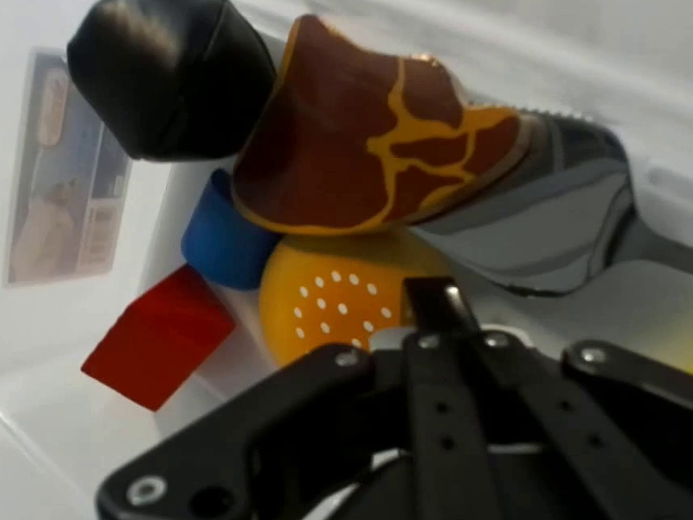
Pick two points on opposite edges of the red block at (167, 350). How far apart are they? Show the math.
Physical size ≈ 3.3 cm
Opposite edges: (125, 309), (191, 373)
Apparent size = √((191 − 125)² + (373 − 309)²) = 92 px
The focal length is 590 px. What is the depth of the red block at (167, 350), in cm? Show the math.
Depth = focal length × physical size / apparent size = 590 × 3.3 / 92 = 21.2 cm
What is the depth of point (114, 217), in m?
0.238
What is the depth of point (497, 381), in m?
0.112
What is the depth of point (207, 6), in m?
0.168
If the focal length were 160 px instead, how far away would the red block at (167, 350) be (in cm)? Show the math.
Depth = focal length × physical size / apparent size = 160 × 3.3 / 92 = 5.7 cm
